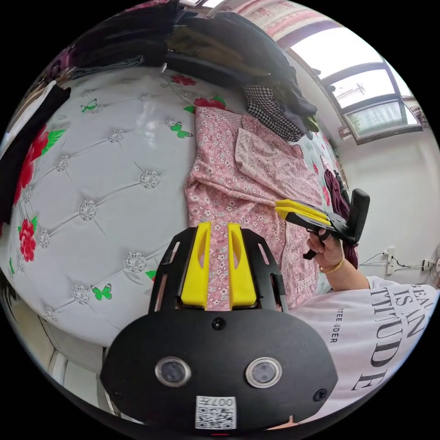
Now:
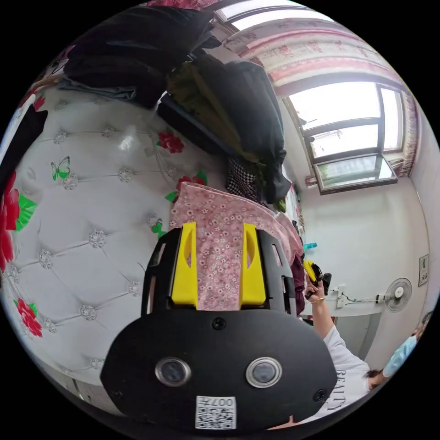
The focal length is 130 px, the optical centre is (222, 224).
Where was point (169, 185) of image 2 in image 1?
[186, 101]
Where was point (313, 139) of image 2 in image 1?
[333, 88]
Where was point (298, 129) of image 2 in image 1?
[315, 78]
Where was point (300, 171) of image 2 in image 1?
[331, 123]
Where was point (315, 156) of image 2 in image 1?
[341, 106]
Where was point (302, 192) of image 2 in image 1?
[338, 147]
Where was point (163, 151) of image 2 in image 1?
[177, 84]
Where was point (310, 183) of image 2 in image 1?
[344, 134]
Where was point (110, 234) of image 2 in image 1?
[128, 130]
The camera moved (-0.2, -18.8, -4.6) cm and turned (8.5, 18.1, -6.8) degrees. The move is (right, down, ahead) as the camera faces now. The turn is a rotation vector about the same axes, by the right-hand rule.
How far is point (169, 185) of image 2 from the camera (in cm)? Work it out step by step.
In image 1: (186, 101)
Lens distortion: too large to triangulate
Depth ≈ 27.8 cm
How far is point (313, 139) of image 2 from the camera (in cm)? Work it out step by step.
In image 1: (333, 88)
Lens distortion: too large to triangulate
Depth ≈ 123.6 cm
